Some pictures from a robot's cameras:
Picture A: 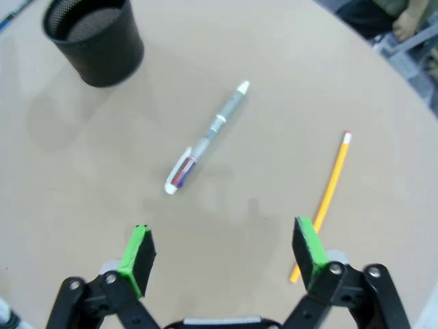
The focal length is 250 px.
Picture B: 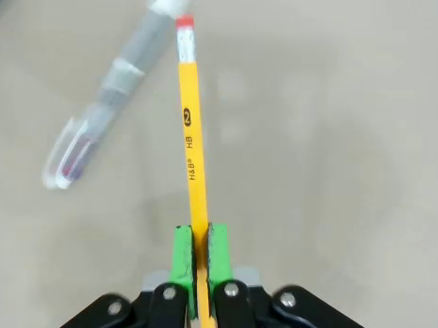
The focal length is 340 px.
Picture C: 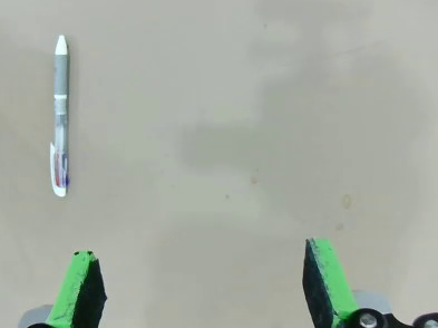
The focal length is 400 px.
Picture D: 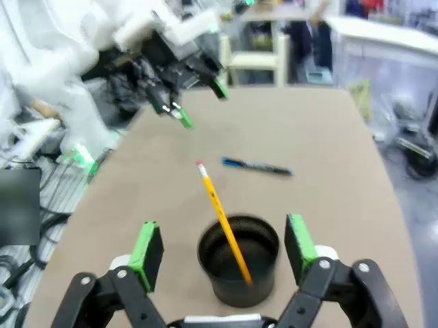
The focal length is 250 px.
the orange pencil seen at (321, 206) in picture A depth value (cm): 26.1
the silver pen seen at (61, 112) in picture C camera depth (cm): 33.0
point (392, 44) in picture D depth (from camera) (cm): 116.2
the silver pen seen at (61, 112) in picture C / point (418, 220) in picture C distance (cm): 32.2
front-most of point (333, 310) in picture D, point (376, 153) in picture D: point (333, 310) in picture D
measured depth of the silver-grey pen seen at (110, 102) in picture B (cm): 18.9
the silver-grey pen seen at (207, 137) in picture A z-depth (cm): 24.5
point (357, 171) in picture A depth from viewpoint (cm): 27.5
